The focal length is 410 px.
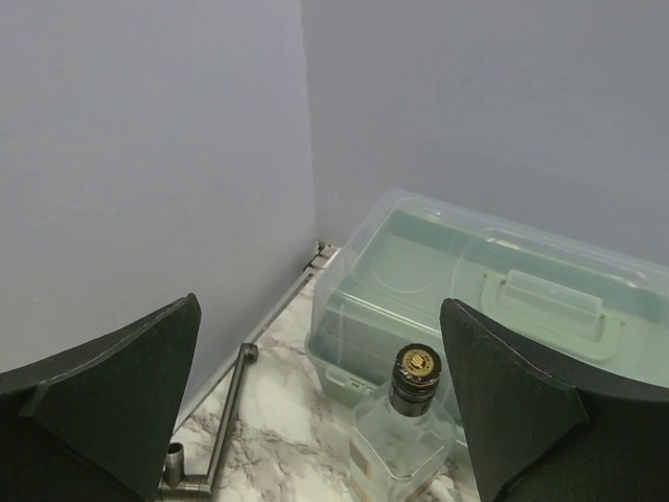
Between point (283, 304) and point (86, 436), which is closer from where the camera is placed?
point (86, 436)

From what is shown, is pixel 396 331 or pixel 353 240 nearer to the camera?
pixel 396 331

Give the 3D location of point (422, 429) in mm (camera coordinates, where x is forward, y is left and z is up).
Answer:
(287, -60, -122)

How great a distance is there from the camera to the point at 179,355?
5.08 inches

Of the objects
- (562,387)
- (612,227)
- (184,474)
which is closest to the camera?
(562,387)

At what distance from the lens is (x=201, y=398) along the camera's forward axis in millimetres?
528

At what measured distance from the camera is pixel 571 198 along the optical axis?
1.544 feet

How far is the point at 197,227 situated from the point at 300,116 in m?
0.223

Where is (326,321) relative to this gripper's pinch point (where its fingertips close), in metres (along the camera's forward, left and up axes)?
(0.251, 0.004, -0.045)

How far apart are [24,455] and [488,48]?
1.569ft

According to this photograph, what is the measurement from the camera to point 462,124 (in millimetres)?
484

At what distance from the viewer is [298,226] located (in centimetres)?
65.6

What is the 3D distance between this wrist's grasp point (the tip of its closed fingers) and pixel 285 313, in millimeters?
479

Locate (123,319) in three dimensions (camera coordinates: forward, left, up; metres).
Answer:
(0.403, 0.212, -0.063)

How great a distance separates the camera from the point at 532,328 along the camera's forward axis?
1.134 ft

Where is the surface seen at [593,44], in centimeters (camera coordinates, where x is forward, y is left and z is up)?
(37.3, -23.5, 19.5)

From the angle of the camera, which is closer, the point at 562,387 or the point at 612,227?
the point at 562,387

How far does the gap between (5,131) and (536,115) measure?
0.468 meters

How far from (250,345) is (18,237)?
31.2 centimetres

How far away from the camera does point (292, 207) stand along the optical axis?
24.48 inches

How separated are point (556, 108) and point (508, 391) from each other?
1.380 ft

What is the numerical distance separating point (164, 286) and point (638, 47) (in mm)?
507

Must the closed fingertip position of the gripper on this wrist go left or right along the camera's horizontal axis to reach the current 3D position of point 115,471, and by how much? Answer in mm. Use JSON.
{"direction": "left", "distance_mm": 44}

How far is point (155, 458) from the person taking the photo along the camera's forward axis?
0.112 m

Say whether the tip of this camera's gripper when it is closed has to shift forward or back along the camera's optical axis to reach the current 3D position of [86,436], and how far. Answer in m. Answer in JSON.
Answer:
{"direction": "back", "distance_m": 0.068}

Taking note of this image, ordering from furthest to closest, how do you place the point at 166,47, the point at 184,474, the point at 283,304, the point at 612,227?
the point at 283,304 → the point at 612,227 → the point at 184,474 → the point at 166,47

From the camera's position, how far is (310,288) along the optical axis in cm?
65.4
